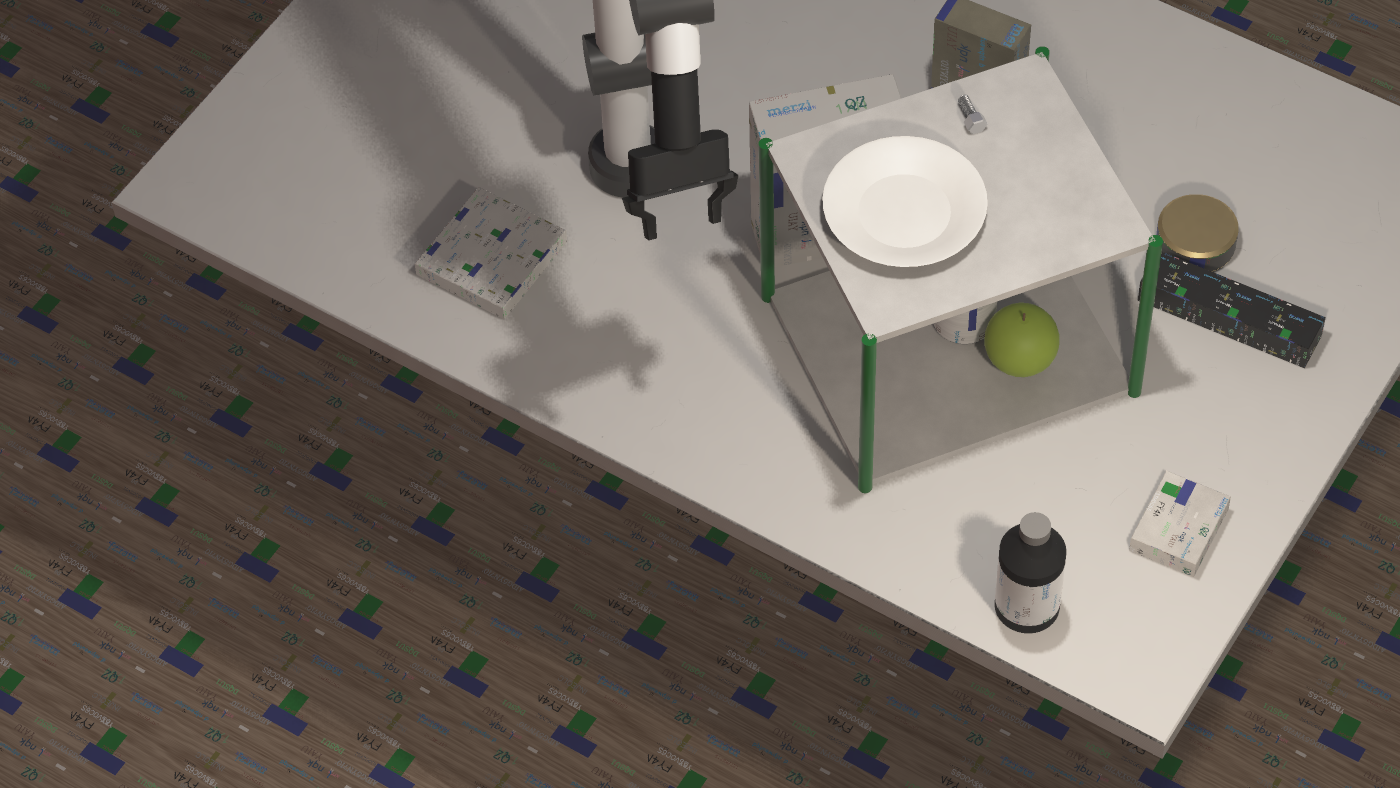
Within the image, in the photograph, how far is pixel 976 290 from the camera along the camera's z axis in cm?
330.0

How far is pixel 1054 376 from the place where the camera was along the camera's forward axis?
3545mm

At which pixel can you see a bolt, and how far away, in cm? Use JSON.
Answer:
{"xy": [972, 116], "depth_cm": 339.7}

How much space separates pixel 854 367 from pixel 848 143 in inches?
10.60

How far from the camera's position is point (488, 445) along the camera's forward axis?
4.366m

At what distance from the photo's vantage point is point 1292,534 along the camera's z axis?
11.293 ft

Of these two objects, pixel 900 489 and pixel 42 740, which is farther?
pixel 42 740

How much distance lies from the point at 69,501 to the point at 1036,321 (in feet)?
4.690

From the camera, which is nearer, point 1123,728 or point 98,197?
point 1123,728

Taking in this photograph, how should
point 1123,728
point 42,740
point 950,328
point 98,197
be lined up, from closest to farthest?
point 1123,728 < point 950,328 < point 42,740 < point 98,197

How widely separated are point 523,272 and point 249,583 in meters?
0.822

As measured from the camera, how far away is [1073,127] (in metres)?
3.410

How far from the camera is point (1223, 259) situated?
361.5cm

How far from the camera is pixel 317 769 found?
13.484 feet

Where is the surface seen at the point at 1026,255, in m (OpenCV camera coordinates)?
(0.317, -0.134, 3.322)

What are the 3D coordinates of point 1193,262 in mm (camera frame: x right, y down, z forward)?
(520, -138, 3607)

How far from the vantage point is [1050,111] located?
3.422m

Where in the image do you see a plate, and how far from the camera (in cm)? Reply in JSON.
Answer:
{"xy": [905, 201], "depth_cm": 335.8}

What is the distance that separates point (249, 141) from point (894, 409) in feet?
2.589
